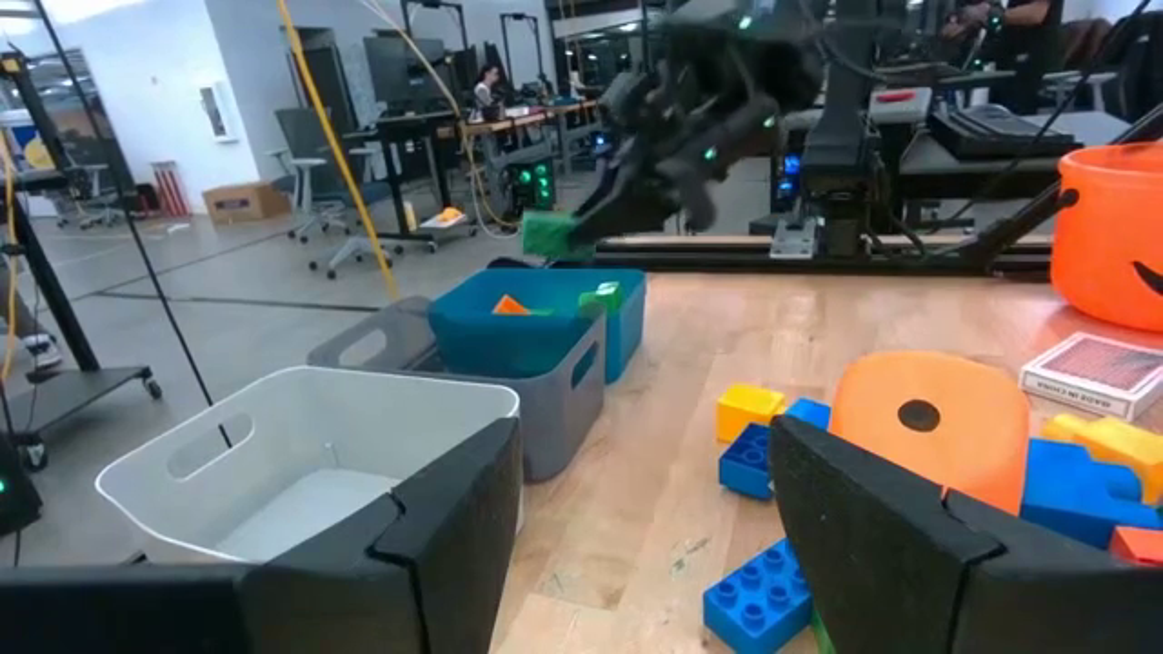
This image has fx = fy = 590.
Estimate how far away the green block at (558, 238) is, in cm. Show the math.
Physical size ≈ 3.8 cm
Edges: (558, 213), (558, 258)
Size in the image = 258 - 213 = 45 px
Distance = focal length × physical size / size in the image = 590 × 3.8 / 45 = 49.8 cm
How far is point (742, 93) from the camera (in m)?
0.470
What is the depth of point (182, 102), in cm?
559.1
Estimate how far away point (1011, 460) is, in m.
0.244
